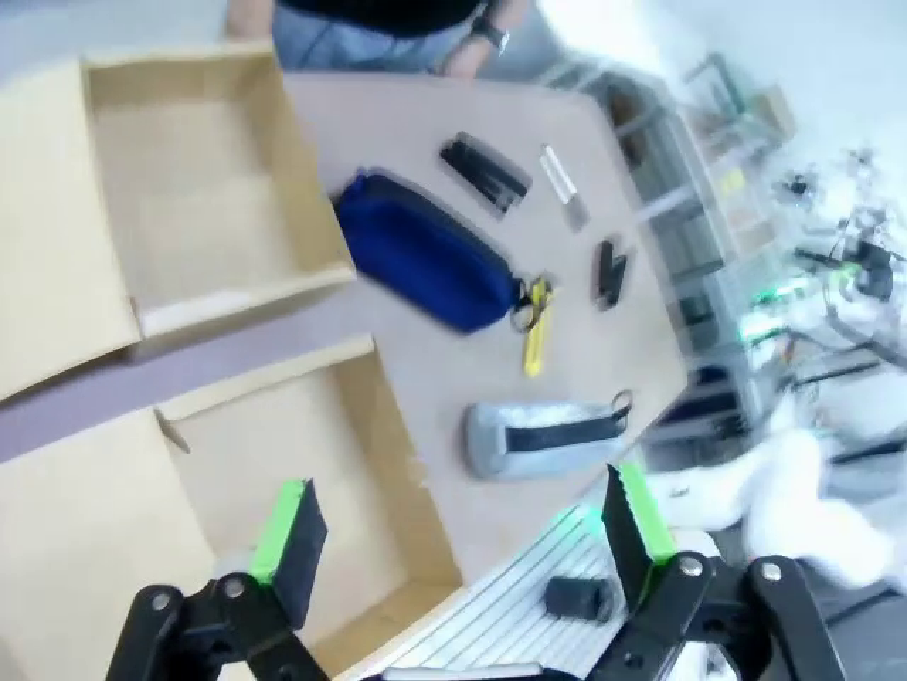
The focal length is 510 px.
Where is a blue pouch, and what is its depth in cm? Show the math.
Pixel: (407, 244)
Opposite edges: (339, 198), (509, 311)
Apparent size = √((509 − 339)² + (311 − 198)²) = 204 px
Real size ≈ 20.9 cm
Distance from the camera = focal length × real size ÷ apparent size = 510 × 20.9 ÷ 204 = 52.2 cm
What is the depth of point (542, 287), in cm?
68.7
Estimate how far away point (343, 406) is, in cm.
47.1
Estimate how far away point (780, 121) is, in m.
2.532
